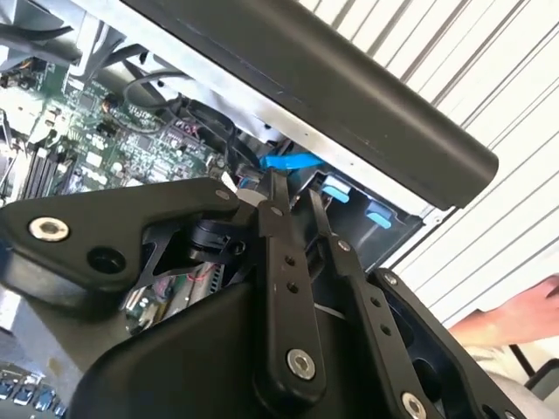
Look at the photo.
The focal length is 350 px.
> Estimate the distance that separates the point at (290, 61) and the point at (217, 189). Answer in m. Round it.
I get 0.07 m.
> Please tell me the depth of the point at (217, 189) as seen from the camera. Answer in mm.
Roughly 116 mm.
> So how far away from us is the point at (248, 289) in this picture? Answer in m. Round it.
I'd estimate 0.09 m.
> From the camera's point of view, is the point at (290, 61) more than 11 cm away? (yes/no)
Yes
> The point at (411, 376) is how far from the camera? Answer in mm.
About 74 mm.
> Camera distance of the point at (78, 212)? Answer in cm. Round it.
8 cm from the camera.
